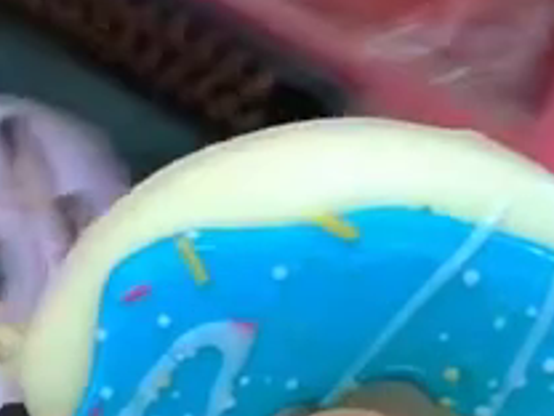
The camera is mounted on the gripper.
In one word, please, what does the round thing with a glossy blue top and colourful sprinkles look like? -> Donut
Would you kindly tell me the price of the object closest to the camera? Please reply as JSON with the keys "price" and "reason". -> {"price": null, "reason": "The photo doesn't show what it costs, so I can't tell."}
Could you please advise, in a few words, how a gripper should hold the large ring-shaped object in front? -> Gently, by its outer rim.
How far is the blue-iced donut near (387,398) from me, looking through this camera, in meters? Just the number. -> 0.100
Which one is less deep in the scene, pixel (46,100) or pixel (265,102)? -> pixel (265,102)
